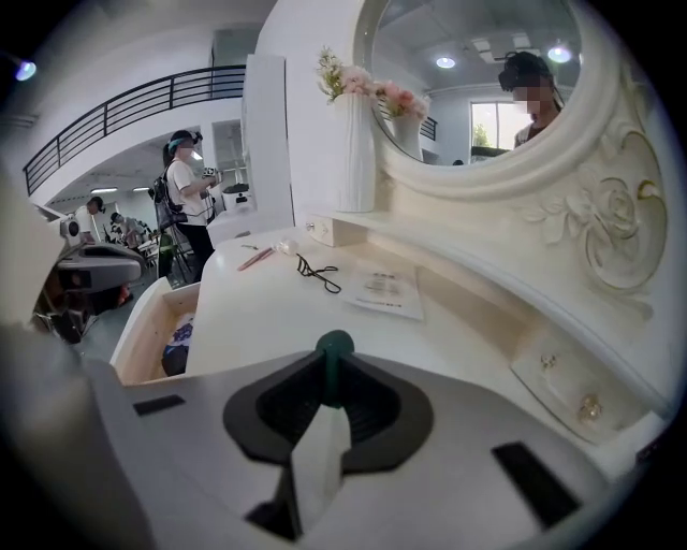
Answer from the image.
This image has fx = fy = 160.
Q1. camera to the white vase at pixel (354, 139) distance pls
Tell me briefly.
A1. Along the camera's viewing axis, the white vase at pixel (354, 139) is 25.1 centimeters out.

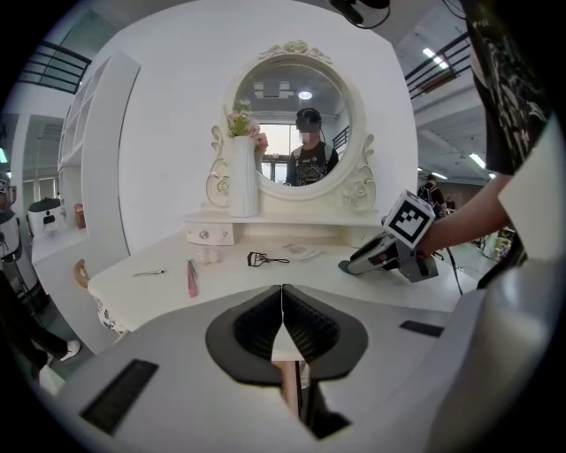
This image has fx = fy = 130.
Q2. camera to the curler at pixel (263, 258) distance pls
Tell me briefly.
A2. Along the camera's viewing axis, the curler at pixel (263, 258) is 30.6 centimeters out.

